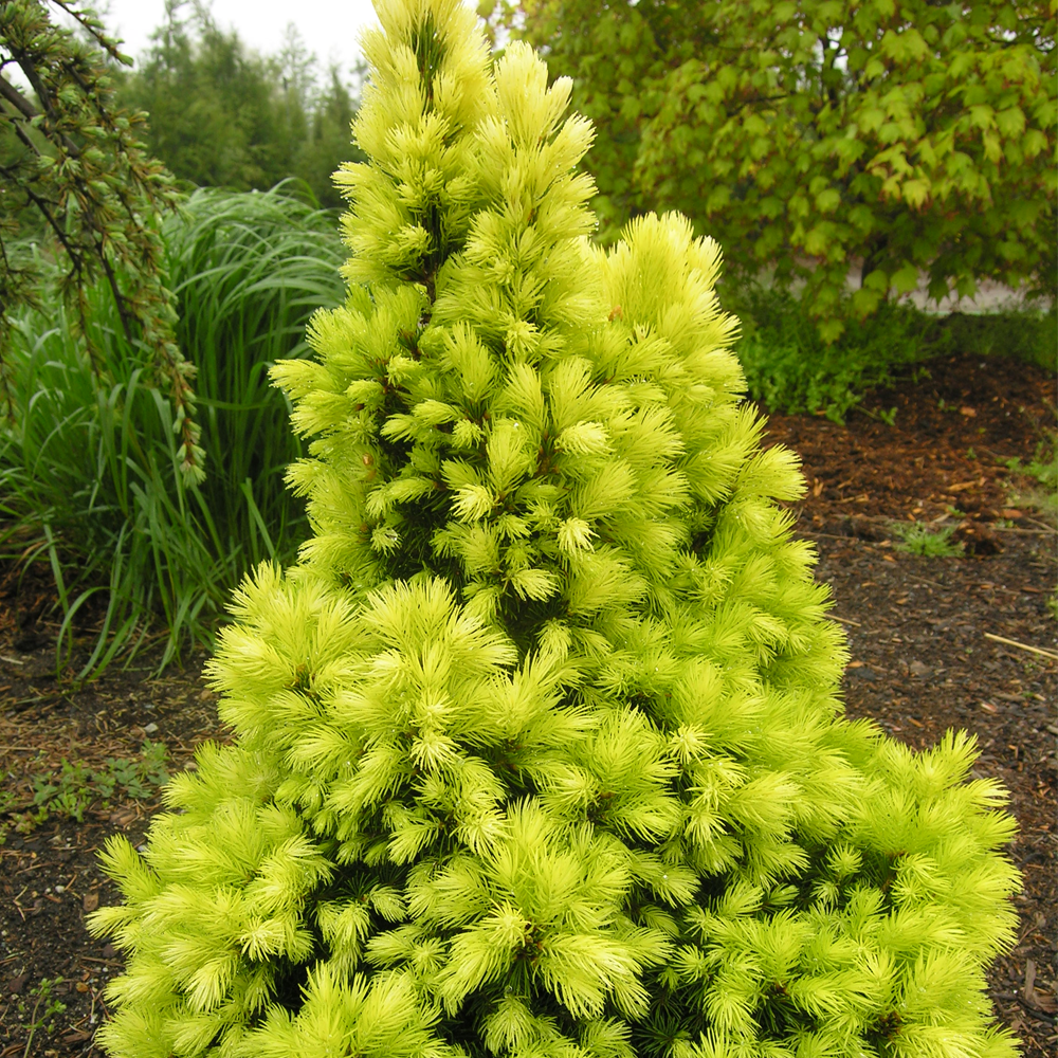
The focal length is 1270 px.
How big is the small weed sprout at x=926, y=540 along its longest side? 0.13 m
